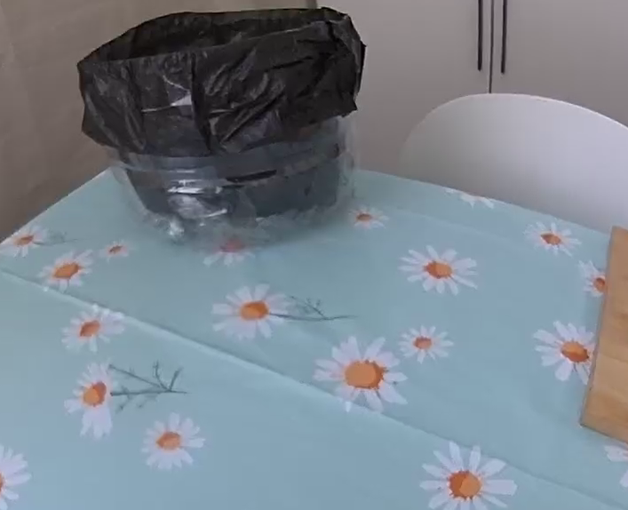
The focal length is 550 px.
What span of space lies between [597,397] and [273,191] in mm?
289

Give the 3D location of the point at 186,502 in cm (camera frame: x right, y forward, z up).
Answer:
(-7.1, 27.9, -13.8)

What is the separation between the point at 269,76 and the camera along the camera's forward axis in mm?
380

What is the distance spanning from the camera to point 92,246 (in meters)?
0.520

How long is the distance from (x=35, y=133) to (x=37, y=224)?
0.295 m

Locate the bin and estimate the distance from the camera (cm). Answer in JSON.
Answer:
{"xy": [227, 125], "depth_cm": 39.1}

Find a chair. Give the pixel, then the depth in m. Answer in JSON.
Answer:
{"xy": [552, 165], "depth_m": 0.614}

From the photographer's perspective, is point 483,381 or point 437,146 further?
point 437,146

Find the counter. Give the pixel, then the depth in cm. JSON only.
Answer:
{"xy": [285, 432], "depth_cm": 32.0}

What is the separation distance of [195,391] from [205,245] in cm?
16.9

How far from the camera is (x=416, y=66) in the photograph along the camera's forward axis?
147.8 centimetres

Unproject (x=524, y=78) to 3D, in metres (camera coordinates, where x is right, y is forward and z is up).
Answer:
(0.564, 1.345, 0.493)

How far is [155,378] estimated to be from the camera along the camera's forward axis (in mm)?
364

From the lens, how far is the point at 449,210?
53.6 cm

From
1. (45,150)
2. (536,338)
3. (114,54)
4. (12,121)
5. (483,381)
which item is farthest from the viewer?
(45,150)

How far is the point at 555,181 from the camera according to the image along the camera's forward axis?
24.04 inches

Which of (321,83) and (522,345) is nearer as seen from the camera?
(522,345)

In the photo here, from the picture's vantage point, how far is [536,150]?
624 millimetres

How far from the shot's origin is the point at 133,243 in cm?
51.4

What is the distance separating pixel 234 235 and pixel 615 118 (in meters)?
1.235
